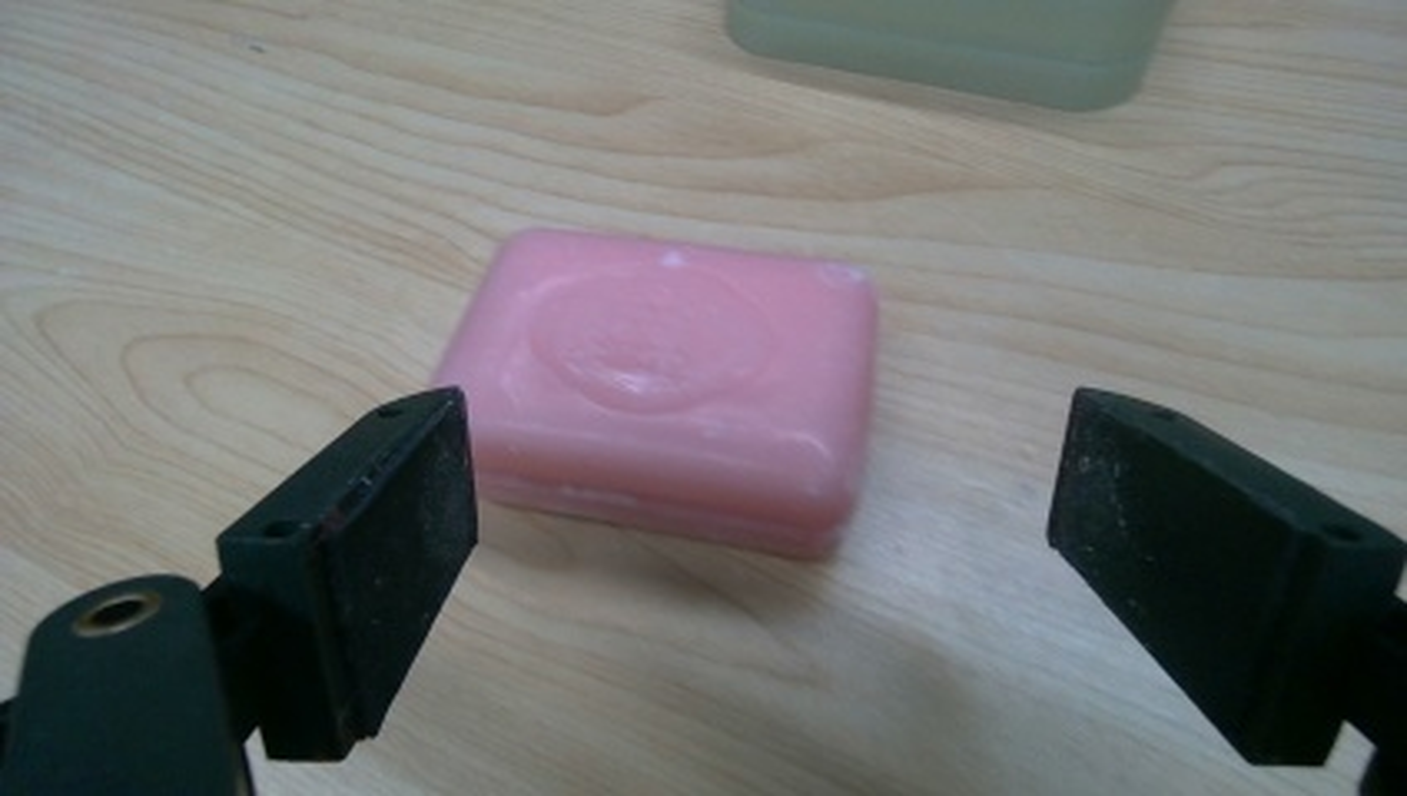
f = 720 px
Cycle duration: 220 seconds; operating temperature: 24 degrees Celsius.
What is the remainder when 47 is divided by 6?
5

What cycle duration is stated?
220 seconds

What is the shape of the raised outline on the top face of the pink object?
An oval

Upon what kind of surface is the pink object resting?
The pink object is resting on a light surface with a wood-grain pattern.

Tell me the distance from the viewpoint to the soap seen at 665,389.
Roughly 13.0 cm.

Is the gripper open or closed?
The gripper is open.

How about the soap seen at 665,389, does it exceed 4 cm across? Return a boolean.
True

